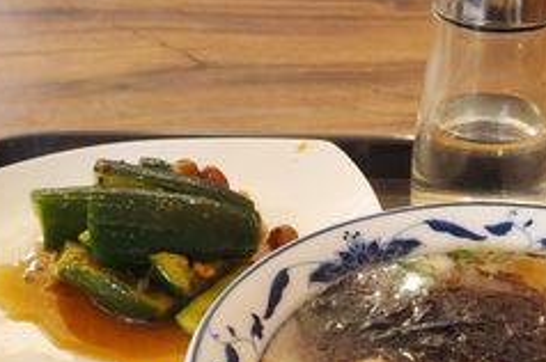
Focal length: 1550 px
The maximum extent of the green vegetable piece near <168, 227> is roughly sixty-nine millimetres.
The depth of the green vegetable piece near <168, 227> is six hundred fourteen millimetres.
Width-wise, the green vegetable piece near <168, 227> comes in at twenty-three millimetres.
The smashed cucumber dish is at a depth of six hundred fourteen millimetres.
